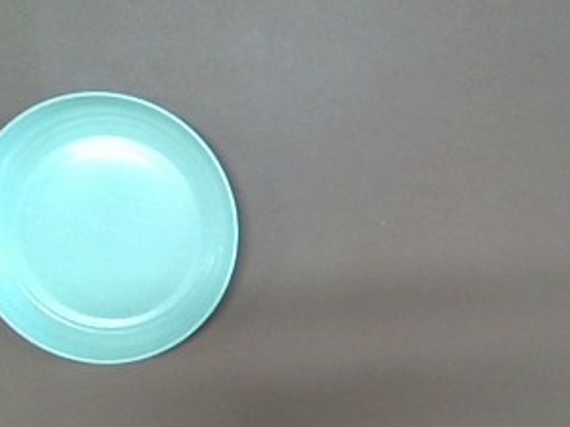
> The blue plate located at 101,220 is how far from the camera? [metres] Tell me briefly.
The blue plate located at 101,220 sits about 0.552 metres away.
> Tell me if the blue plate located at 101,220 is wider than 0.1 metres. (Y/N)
Y
